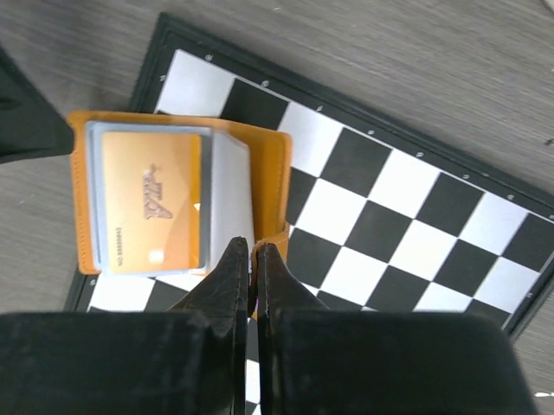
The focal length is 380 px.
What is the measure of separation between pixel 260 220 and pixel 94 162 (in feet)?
0.33

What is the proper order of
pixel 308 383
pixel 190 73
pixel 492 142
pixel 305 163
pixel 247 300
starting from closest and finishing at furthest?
pixel 308 383
pixel 247 300
pixel 190 73
pixel 305 163
pixel 492 142

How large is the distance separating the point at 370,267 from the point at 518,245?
10.5 cm

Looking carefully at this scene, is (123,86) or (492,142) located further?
(492,142)

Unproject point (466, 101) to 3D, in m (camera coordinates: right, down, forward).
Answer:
(0.126, -0.071, 0.253)

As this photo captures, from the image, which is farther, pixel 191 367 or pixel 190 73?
pixel 190 73

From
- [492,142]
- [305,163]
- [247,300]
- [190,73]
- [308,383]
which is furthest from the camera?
[492,142]

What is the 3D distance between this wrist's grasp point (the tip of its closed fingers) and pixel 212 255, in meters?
0.09

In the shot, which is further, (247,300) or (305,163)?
(305,163)

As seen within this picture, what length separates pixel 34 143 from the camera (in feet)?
0.54

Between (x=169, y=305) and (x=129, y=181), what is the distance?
9.6 centimetres

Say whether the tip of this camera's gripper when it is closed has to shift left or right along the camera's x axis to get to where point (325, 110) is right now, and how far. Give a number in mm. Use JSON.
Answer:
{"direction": "right", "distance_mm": 38}

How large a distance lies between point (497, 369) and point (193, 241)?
0.693 feet

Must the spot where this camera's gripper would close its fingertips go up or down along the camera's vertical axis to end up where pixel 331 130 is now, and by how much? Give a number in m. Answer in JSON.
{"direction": "up", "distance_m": 0.065}

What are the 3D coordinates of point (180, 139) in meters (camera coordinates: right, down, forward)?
(-0.055, -0.039, 0.212)

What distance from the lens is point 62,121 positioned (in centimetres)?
17.3

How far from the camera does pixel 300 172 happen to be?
0.24m

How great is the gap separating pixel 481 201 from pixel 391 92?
9.4cm

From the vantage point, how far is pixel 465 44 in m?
0.24

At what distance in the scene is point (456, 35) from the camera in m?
0.24

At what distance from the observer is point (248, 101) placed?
223mm

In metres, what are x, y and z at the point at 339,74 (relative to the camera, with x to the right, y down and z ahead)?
(0.040, -0.085, 0.242)

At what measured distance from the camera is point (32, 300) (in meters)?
0.27

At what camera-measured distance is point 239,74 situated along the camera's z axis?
0.22m

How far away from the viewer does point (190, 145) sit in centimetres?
21.4

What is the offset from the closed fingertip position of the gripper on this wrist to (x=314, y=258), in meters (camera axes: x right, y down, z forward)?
(0.034, 0.018, 0.106)

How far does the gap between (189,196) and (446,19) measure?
0.20m
